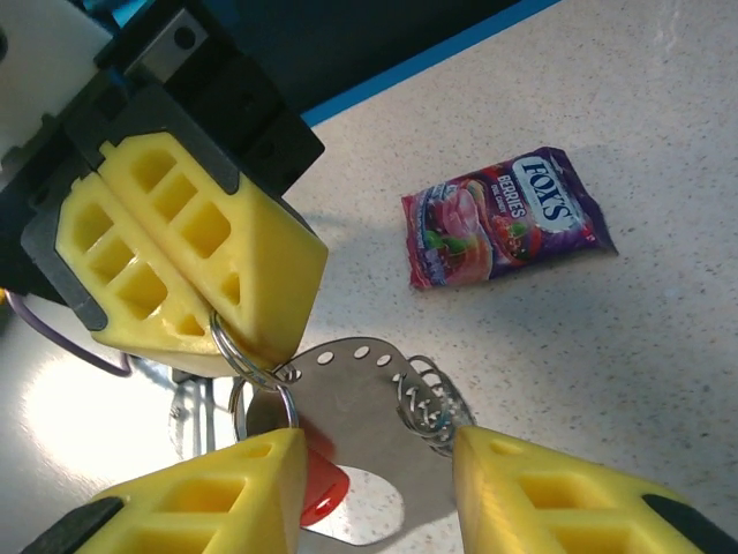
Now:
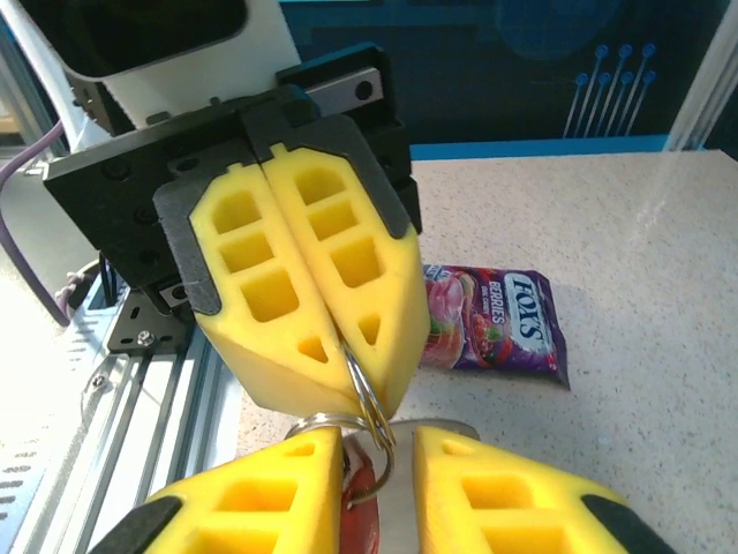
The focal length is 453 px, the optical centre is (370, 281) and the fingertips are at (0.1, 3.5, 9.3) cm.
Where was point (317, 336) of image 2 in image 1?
[190, 314]
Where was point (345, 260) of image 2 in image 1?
[196, 232]
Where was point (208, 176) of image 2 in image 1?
[57, 201]
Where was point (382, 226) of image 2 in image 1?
[216, 187]
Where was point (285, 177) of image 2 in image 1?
[121, 173]
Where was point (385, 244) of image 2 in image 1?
[223, 203]
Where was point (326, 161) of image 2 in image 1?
[151, 141]
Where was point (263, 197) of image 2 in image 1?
[108, 203]
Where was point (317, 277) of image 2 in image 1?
[174, 259]
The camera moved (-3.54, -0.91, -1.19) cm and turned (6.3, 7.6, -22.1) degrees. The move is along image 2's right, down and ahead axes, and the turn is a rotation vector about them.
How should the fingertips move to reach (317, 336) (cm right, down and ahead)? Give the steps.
In image 1: (190, 314)
Lens distortion: small
Without the rotation = (190, 314) rotated by (-6.3, -7.6, 22.1) degrees = (107, 280)
Parallax in x = 107 − 317 = -210 px
Pixels from centre = 107 − 370 = -263 px
Depth = (focal length × move right − pixels from centre × move ahead) ÷ parallax = (453 × (-3.54) − (-263) × (-1.19)) ÷ (-210) = (-1603.62 − 312.97) ÷ (-210) = -1916.59 ÷ (-210) = 9.1 cm
Right of the camera = (x − centre x) × depth ÷ focal length = (317 − 370) × 9.1 ÷ 453 = -1.1 cm
Down from the camera = (y − centre y) × depth ÷ focal length = (336 − 281) × 9.1 ÷ 453 = 1.1 cm
From the fingertips = (right, down, depth) − fingertips = (-1.1, 1.1, 9.1) − (0.1, 3.5, 9.3) = (-1.2, -2.4, -0.2) cm
Would the fingertips close on that exact spot? no
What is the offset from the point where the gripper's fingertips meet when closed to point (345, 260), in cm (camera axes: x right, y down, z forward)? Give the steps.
In image 1: (196, 232)
Lens distortion: small
Without the rotation = (196, 232) rotated by (-6.3, -7.6, 22.1) degrees = (151, 203)
Parallax in x = 151 − 345 = -194 px
Pixels from centre = 151 − 370 = -219 px
Depth = (focal length × move right − pixels from centre × move ahead) ÷ parallax = (453 × (-3.54) − (-219) × (-1.19)) ÷ (-194) = (-1603.62 − 260.61) ÷ (-194) = -1864.23 ÷ (-194) = 9.6 cm
Right of the camera = (x − centre x) × depth ÷ focal length = (345 − 370) × 9.6 ÷ 453 = -0.5 cm
Down from the camera = (y − centre y) × depth ÷ focal length = (260 − 281) × 9.6 ÷ 453 = -0.4 cm
From the fingertips = (right, down, depth) − fingertips = (-0.5, -0.4, 9.6) − (0.1, 3.5, 9.3) = (-0.6, -3.9, 0.3) cm
Would the fingertips close on that exact spot? no
